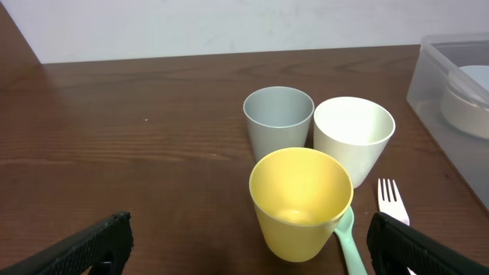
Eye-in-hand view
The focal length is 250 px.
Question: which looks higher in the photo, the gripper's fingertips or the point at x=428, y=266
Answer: the gripper's fingertips

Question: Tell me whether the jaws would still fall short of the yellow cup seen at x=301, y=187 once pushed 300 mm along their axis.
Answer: nope

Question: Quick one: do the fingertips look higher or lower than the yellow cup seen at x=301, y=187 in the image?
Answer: lower

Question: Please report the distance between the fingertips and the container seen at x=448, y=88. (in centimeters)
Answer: ~32.6 cm

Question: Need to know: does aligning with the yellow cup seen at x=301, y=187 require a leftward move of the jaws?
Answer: nope

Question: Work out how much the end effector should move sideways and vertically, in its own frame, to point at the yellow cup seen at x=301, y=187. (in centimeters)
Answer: right by 5.4 cm; down by 7.5 cm

